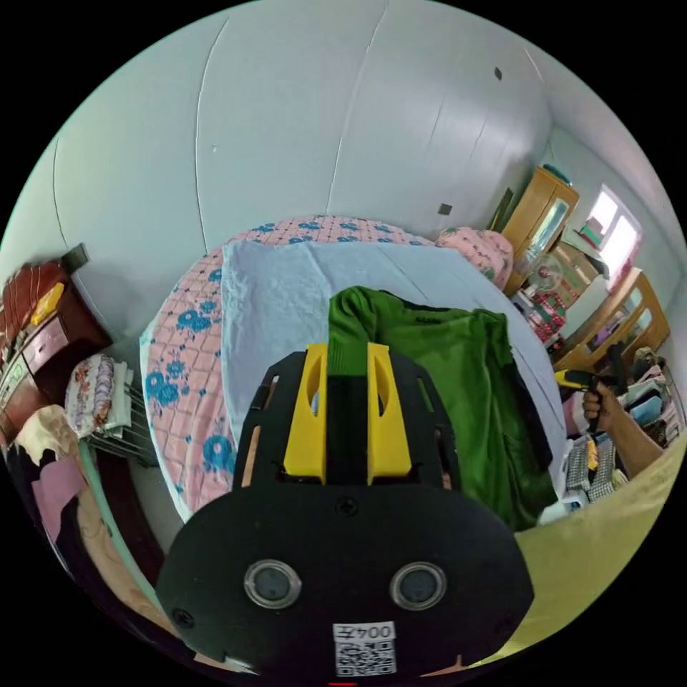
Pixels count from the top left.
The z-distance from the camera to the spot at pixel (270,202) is 59.5 cm.
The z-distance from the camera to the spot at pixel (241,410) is 24.2 cm.
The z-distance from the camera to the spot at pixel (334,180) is 65.1 cm.
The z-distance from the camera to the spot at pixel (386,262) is 59.5 cm.
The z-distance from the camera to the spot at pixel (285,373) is 9.6 cm.
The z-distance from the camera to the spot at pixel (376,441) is 6.9 cm.
